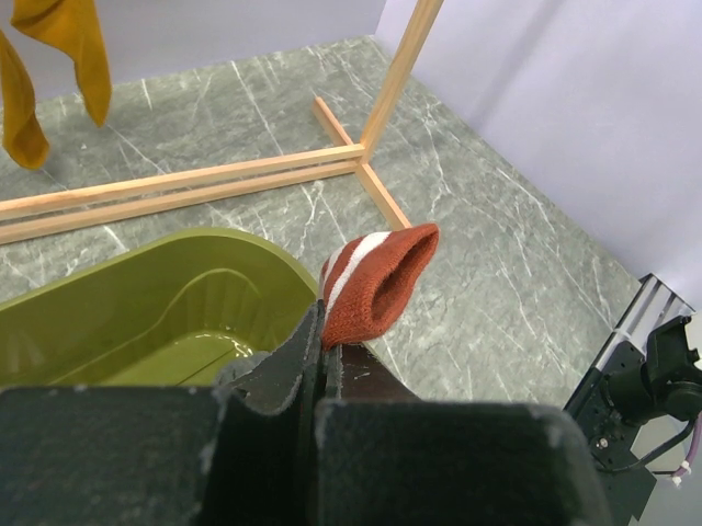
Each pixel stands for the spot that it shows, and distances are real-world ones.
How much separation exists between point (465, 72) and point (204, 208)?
0.566 m

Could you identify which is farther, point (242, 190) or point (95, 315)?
point (242, 190)

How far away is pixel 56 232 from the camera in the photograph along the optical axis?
44.1 cm

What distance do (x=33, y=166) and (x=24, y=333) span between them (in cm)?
28.9

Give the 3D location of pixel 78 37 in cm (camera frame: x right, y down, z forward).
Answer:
(-24.1, -20.3, 37.8)

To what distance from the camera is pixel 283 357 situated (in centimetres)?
9.7

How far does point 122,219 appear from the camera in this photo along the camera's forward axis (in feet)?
1.562

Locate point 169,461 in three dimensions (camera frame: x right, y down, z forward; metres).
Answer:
(-0.013, 0.014, 0.030)

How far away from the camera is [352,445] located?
0.102 feet

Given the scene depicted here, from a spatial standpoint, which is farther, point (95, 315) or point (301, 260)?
point (301, 260)

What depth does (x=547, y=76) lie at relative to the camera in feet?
2.312

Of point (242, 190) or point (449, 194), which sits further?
point (449, 194)

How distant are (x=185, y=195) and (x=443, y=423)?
515mm

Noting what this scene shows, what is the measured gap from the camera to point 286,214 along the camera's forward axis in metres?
0.555

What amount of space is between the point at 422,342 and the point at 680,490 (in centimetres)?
36.1

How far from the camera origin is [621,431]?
1.712 feet

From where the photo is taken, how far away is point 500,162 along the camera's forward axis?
0.779 metres

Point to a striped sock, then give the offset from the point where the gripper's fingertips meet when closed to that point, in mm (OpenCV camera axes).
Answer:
(378, 279), offset (14, -14, -38)
